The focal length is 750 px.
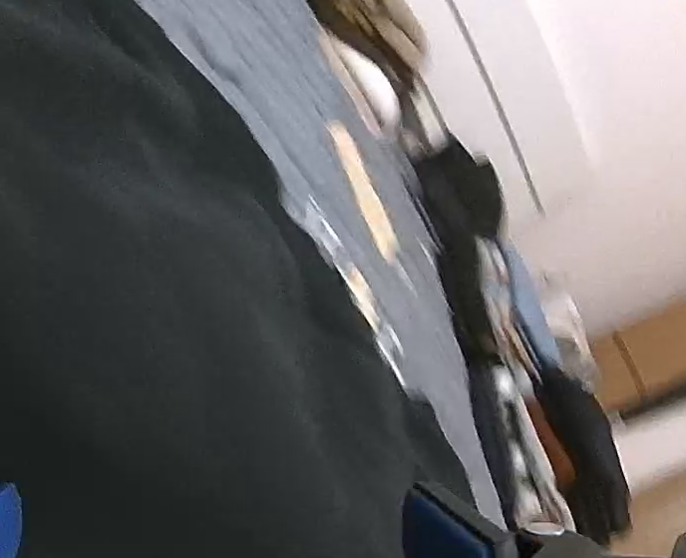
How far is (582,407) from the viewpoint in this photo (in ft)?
3.786

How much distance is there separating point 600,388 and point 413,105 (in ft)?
3.345

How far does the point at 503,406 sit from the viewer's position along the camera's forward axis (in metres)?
1.192

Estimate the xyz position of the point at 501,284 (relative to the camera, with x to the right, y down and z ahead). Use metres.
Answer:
(0.307, 0.010, 1.417)

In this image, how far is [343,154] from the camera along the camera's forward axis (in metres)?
0.967

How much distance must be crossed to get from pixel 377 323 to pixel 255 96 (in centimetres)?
22.6

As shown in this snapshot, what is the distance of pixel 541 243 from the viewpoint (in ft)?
7.196

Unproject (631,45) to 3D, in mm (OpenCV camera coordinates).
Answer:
(822, -642, 1891)

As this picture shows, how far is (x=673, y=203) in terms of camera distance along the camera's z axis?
217.4 cm

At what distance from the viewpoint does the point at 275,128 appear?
0.613 meters

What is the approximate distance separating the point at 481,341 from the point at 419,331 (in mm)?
445

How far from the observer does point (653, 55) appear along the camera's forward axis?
6.276 ft

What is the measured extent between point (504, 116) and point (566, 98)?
19.3 centimetres

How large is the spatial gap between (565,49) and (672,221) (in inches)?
27.46

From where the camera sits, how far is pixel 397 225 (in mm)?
1182

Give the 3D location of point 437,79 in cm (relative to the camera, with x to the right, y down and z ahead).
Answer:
(25.4, -51.3, 187.1)

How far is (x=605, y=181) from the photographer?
2.107m

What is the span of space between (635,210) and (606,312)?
0.370 m
